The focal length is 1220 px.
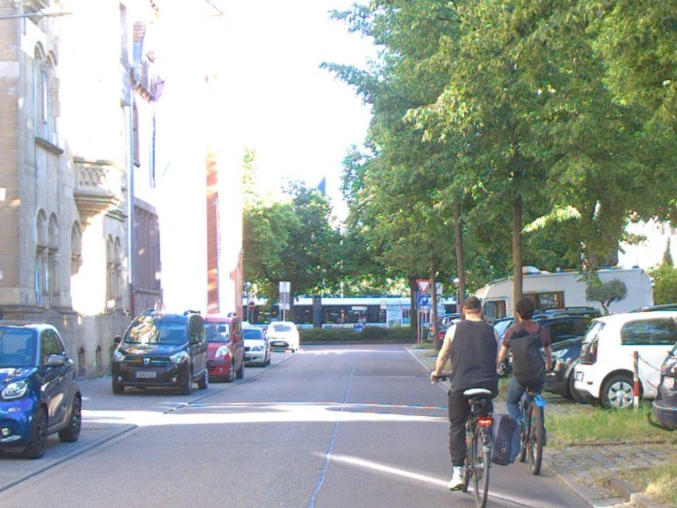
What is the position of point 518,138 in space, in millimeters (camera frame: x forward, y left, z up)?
(23874, -3526, 2160)

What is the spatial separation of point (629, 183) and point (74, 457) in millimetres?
13564

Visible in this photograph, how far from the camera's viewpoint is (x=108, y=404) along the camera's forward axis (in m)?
23.6

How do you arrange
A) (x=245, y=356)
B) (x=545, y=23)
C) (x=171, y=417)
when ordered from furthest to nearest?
(x=245, y=356) → (x=171, y=417) → (x=545, y=23)

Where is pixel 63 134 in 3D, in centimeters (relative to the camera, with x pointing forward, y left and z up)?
(2990, 661, 271)

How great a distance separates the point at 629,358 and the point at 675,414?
19.5ft

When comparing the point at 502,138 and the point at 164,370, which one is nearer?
the point at 502,138

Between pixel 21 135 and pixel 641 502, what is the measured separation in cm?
1927

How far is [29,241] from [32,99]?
3.03m

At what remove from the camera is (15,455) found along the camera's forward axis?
14875 mm

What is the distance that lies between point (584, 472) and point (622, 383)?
6.73 metres

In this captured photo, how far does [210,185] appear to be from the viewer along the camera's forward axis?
62.2 meters

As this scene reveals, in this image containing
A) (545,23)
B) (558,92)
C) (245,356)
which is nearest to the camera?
(545,23)

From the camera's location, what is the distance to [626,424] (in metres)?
15.4

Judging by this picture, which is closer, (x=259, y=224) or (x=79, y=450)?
(x=79, y=450)

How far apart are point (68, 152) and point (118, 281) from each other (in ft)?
26.2

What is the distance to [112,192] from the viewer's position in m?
31.8

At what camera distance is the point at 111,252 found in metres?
36.7

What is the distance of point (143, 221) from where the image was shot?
41.8 meters

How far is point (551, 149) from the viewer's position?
2259 centimetres

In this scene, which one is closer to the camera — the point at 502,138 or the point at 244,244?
the point at 502,138

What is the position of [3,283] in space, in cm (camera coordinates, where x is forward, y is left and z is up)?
(2610, 704, -61)

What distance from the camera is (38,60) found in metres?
28.5
